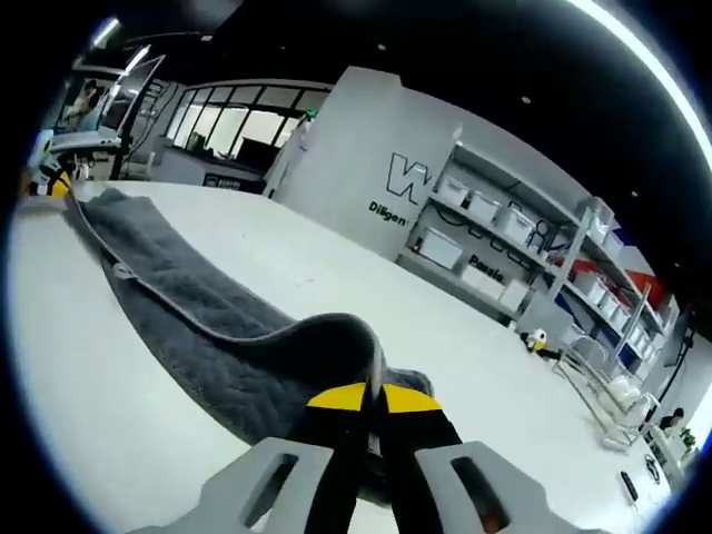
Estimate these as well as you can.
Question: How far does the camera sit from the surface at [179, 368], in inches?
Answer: 5.5 in.

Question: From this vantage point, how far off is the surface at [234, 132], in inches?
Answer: 134.1 in.

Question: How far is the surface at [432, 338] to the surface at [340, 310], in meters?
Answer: 0.199 m.

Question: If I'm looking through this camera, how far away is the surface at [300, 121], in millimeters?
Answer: 2229 mm.

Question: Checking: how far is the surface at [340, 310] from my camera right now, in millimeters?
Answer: 387 mm.

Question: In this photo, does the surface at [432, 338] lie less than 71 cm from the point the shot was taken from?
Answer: Yes.

